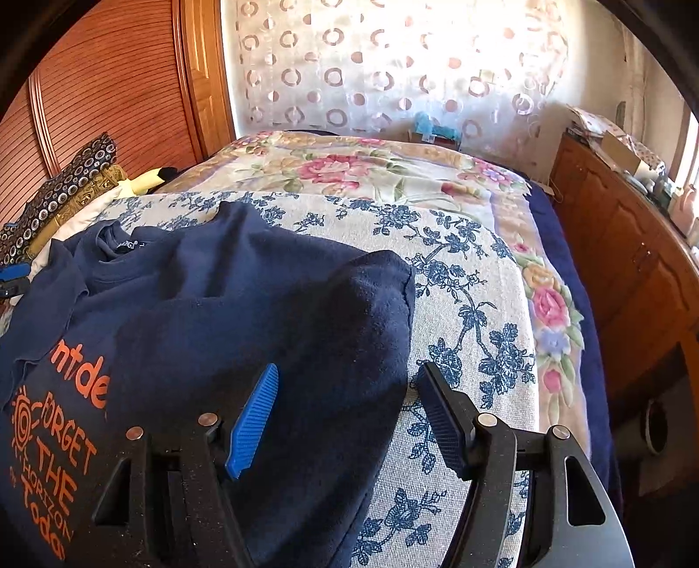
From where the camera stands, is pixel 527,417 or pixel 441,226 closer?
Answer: Pixel 527,417
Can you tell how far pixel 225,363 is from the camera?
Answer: 4.5 inches
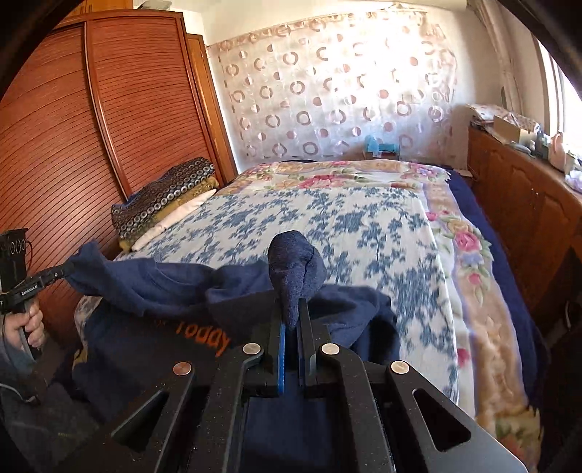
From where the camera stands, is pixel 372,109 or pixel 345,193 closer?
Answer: Pixel 345,193
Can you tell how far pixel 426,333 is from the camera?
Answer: 6.8 inches
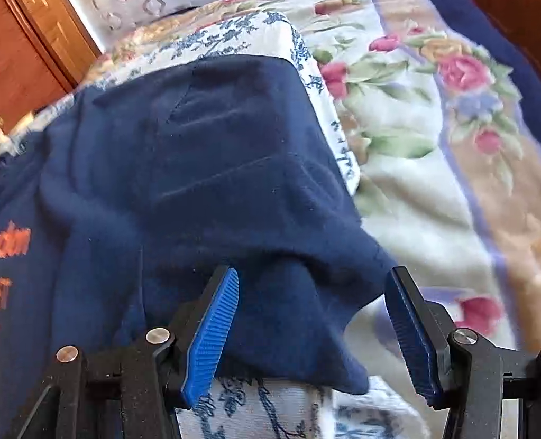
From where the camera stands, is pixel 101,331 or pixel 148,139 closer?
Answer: Pixel 101,331
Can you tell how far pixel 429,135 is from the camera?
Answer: 17.9 inches
